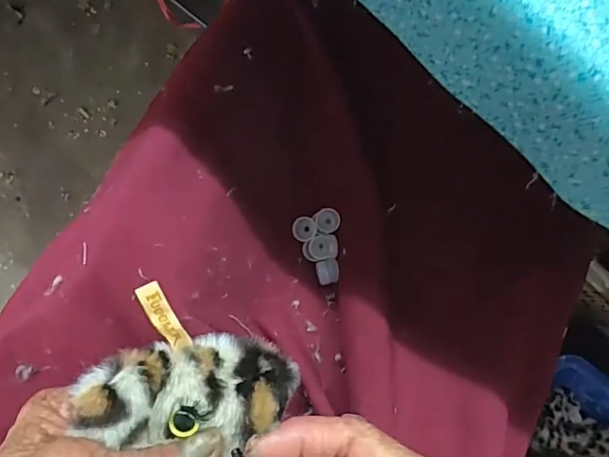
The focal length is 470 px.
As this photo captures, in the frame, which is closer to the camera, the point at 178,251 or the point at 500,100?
the point at 500,100

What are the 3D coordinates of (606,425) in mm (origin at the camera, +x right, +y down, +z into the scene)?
(574, 375, 898)

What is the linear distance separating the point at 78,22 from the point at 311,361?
2.646 ft

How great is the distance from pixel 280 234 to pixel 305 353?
3.18 inches

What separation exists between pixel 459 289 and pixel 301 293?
0.357ft

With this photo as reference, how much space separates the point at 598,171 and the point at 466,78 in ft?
0.172

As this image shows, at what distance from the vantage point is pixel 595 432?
35.64 inches

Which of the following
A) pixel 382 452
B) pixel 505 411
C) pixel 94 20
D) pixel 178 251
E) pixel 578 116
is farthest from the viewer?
pixel 94 20

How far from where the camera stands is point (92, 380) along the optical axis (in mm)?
184

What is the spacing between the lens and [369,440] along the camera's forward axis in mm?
188

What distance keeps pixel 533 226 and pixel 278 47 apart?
0.204 m

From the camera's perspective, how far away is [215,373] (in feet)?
0.668

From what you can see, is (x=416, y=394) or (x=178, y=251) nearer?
(x=178, y=251)

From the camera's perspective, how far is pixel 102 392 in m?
0.180

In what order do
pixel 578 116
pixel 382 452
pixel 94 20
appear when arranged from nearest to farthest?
pixel 578 116 < pixel 382 452 < pixel 94 20

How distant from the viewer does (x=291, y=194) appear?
32.0cm

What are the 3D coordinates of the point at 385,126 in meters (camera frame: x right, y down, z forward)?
(0.053, -0.067, 0.313)

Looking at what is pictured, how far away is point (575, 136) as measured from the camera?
0.491 feet

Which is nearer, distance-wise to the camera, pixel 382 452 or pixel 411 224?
pixel 382 452

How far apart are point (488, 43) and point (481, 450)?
254 mm

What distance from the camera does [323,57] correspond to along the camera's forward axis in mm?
308

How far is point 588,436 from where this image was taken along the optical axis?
90.9 cm

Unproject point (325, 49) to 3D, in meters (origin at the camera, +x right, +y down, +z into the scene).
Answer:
(0.014, -0.117, 0.308)
